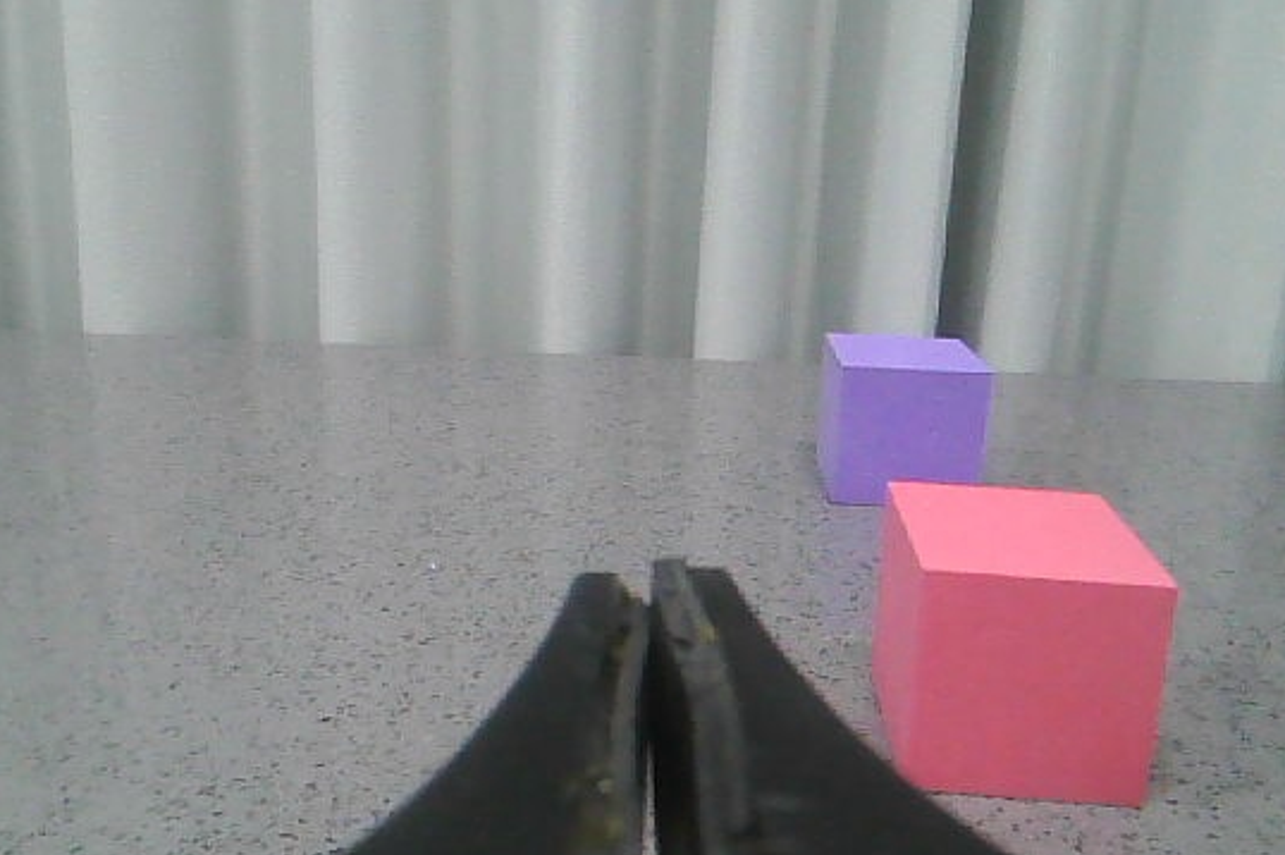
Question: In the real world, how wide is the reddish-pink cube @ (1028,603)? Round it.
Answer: That'd be about 0.08 metres.

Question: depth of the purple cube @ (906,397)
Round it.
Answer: About 0.48 metres.

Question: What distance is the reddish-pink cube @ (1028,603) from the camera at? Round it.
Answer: Maybe 0.28 metres.

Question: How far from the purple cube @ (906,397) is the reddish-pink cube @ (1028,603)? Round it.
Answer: About 0.20 metres apart.

